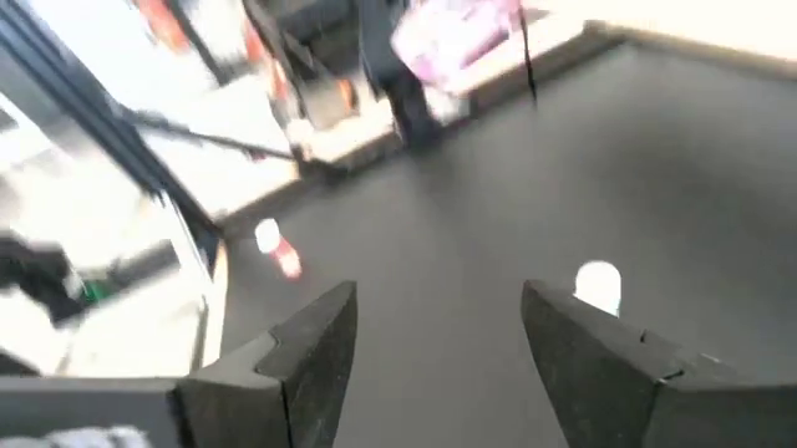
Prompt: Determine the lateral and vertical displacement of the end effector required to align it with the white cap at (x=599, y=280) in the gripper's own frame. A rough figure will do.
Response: right: 12 cm, down: 7 cm

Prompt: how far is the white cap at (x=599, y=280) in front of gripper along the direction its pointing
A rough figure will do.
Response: about 14 cm

